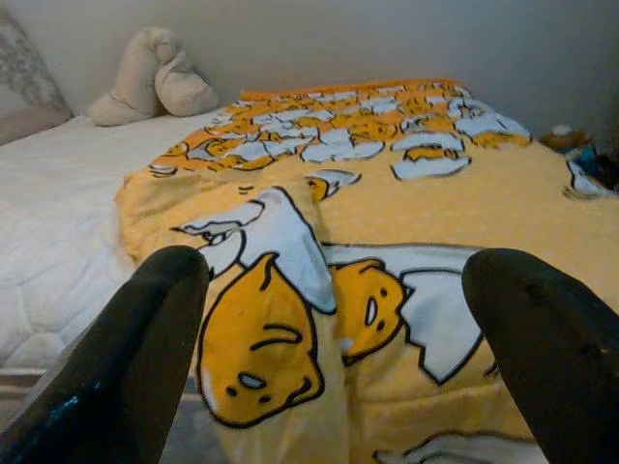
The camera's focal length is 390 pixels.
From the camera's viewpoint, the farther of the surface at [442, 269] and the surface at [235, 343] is the surface at [442, 269].
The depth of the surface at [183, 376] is eight centimetres.
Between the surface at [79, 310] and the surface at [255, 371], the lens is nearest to the surface at [255, 371].
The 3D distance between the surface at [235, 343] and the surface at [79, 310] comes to twenty-five centimetres.
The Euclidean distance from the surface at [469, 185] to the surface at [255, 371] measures forty-one centimetres.
